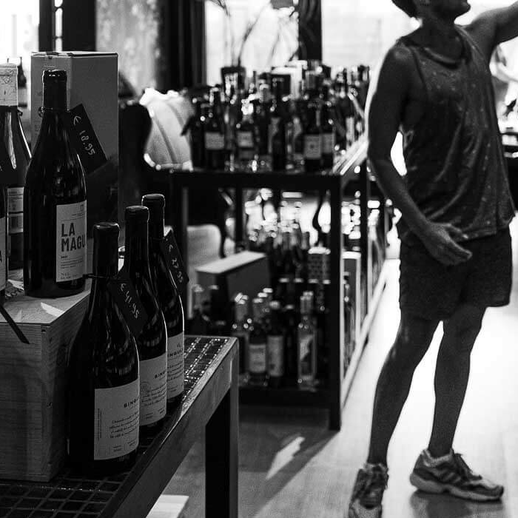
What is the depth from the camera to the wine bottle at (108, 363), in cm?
144.2
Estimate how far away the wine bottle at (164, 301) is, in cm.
171.1
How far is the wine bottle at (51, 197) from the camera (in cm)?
159.3
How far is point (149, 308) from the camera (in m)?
1.574
